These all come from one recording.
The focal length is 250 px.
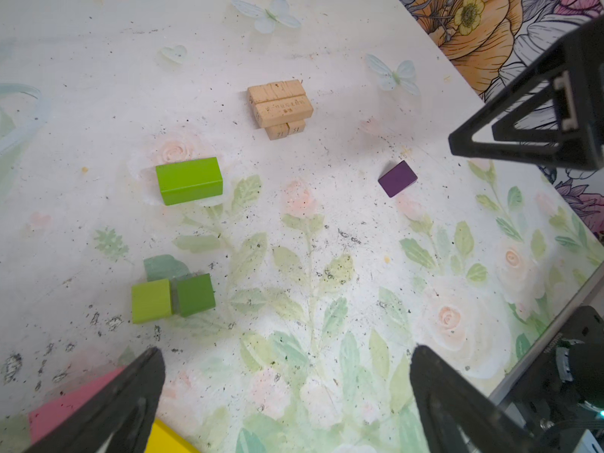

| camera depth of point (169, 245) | 24.9 centimeters |
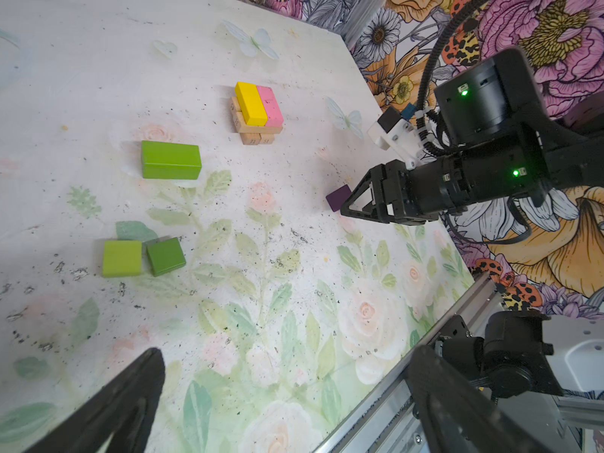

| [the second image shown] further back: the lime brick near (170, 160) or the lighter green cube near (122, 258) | the lime brick |
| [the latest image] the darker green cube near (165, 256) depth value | 25.1 centimeters |
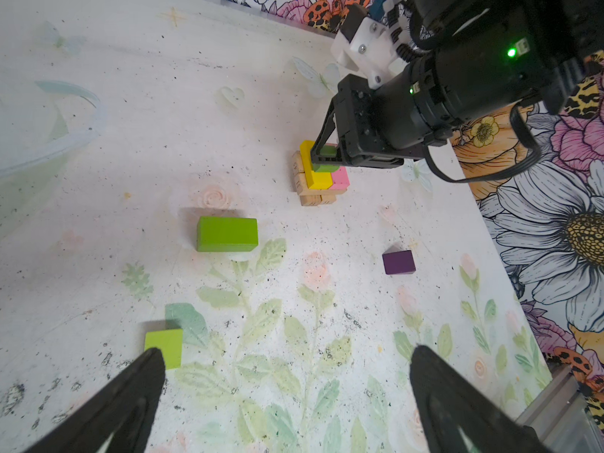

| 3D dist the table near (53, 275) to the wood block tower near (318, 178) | 27.8 centimeters |
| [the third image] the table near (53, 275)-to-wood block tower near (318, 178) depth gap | 11.6 centimeters |
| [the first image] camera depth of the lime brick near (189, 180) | 24.8 centimeters |
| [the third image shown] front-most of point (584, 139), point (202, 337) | point (202, 337) |
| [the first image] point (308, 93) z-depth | 38.0 centimeters |
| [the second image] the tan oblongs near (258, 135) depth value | 38.3 centimeters |
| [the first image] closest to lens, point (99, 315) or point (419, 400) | point (419, 400) |
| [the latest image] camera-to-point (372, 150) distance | 22.0 centimeters |
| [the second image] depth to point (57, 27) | 28.8 centimeters |
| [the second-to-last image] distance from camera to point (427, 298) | 48.5 centimeters |
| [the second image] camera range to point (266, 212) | 35.7 centimeters |
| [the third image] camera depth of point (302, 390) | 28.2 centimeters |
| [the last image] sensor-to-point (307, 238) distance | 34.2 centimeters |
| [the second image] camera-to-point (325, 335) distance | 33.8 centimeters |
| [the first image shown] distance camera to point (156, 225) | 25.3 centimeters |
